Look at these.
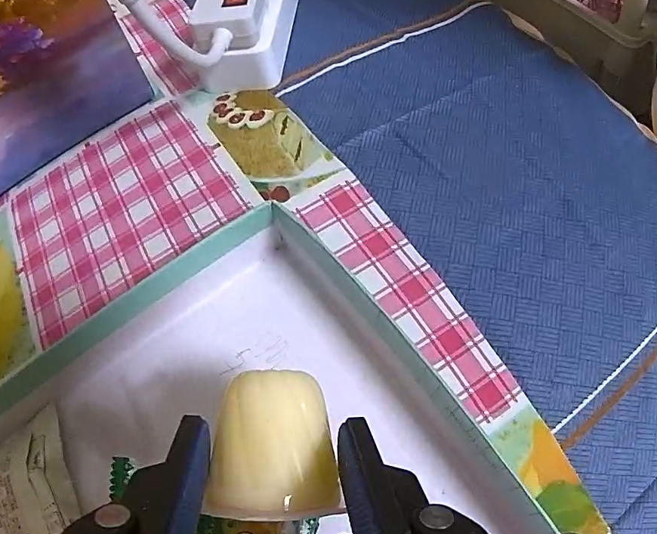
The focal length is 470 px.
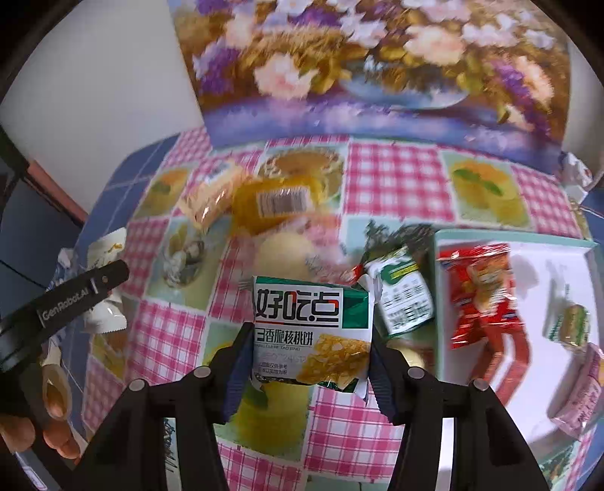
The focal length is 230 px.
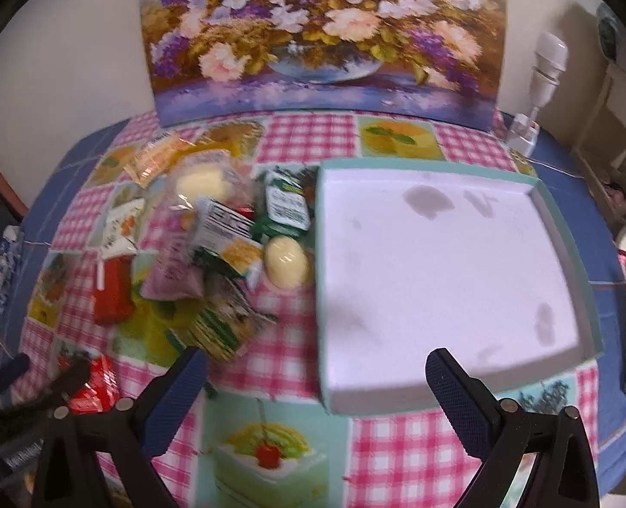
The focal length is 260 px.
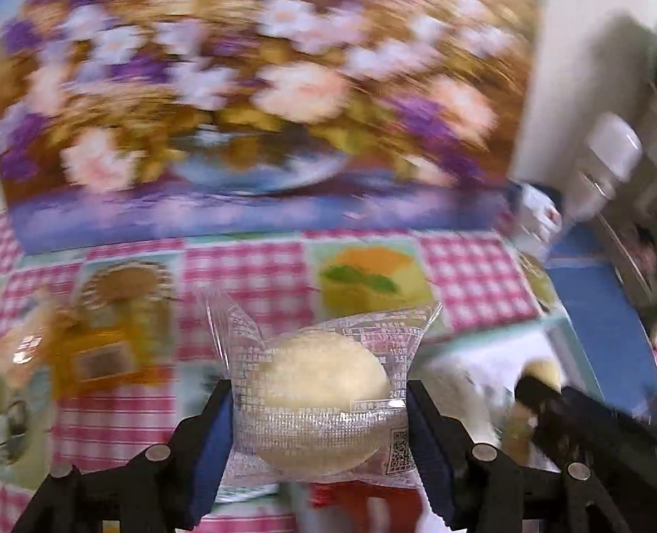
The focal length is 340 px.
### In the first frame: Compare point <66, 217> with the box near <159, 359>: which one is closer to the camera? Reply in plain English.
The box near <159, 359> is the nearer one.

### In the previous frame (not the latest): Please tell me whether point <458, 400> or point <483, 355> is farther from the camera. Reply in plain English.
Looks like point <483, 355>.

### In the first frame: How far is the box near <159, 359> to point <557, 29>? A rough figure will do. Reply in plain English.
~371mm

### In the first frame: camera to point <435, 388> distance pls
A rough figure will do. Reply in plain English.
That's 146mm.

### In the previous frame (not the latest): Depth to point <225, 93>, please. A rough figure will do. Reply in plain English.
Its depth is about 356mm.

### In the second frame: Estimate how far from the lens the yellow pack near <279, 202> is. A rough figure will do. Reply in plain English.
The depth is 204mm.

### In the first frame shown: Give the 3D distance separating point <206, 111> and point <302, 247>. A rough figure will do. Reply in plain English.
125mm

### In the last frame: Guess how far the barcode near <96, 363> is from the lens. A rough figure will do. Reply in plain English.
It's 202mm away.

